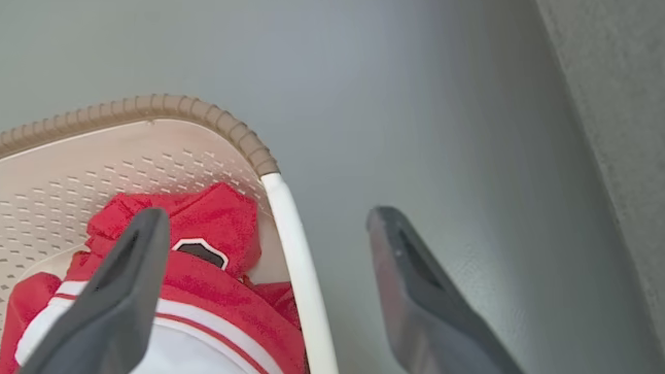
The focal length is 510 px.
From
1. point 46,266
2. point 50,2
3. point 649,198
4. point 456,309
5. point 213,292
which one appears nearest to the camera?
point 456,309

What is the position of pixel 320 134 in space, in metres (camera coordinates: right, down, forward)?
(-0.009, -0.036, 0.355)

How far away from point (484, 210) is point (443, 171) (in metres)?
0.03

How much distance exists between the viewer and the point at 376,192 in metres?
0.34

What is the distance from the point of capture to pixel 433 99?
349mm

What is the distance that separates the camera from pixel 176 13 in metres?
0.40

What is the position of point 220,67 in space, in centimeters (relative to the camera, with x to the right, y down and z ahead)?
(-8.6, -9.3, 38.2)

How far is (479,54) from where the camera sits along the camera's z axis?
0.35 meters

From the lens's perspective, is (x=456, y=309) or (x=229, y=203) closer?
(x=456, y=309)

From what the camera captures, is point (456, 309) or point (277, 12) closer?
point (456, 309)

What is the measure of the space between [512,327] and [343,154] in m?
0.14

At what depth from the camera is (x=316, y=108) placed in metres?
0.36

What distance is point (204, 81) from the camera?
0.38 m

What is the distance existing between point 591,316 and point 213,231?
0.21 metres

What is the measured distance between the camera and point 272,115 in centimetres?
36.4

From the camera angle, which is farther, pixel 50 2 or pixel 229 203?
pixel 50 2

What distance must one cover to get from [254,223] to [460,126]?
0.489 ft

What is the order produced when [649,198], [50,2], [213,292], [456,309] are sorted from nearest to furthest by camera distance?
[456,309]
[649,198]
[213,292]
[50,2]

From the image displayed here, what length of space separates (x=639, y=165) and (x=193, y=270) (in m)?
0.20

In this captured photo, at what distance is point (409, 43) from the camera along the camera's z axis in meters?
0.36

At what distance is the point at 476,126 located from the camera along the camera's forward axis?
0.34 m

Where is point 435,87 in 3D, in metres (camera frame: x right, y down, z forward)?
(0.068, -0.066, 0.351)

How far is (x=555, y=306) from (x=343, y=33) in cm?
22.3
